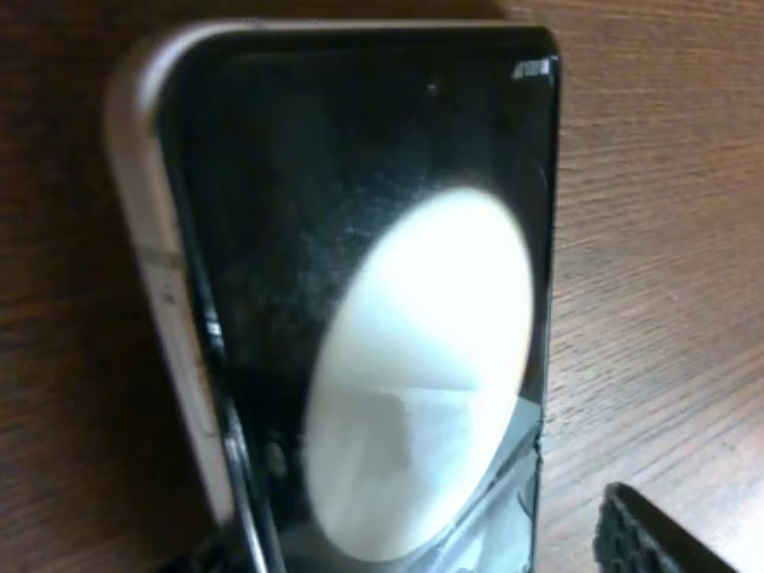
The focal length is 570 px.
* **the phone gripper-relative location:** 1.3 cm to the left, 6.2 cm up, 1.0 cm back
